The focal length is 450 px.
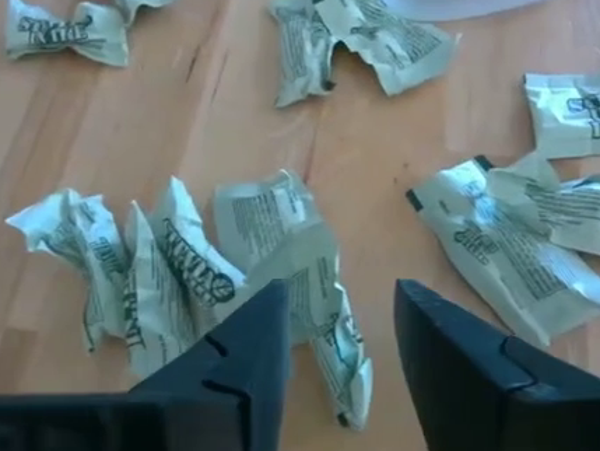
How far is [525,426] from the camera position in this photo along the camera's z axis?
57 mm

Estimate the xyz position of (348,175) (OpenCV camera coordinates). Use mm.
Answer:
(17, -17, 155)

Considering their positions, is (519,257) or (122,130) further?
(122,130)

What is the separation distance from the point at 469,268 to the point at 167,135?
115 mm

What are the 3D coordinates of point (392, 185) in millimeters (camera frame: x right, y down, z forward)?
(31, -13, 152)

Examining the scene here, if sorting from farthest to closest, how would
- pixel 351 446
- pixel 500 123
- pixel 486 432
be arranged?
pixel 500 123 → pixel 351 446 → pixel 486 432

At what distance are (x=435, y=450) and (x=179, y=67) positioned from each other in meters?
0.159

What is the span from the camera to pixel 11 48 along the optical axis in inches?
7.34

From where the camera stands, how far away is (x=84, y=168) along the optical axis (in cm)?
16.9

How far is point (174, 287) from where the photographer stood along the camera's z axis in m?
0.139

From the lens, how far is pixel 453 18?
17.3cm

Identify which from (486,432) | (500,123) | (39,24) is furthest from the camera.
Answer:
(39,24)

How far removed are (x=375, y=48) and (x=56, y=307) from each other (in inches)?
5.57

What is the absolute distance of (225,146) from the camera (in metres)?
0.165

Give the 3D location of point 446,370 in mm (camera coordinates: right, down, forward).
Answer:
(25, 25, 78)

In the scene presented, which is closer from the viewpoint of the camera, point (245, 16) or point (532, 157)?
point (532, 157)

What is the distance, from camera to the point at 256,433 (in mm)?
67

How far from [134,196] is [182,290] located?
43mm

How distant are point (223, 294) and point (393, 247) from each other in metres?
0.055

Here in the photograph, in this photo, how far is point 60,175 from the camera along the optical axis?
169mm

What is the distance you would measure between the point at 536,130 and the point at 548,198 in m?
0.028

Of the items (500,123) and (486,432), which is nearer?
(486,432)

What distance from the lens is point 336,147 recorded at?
6.29 inches
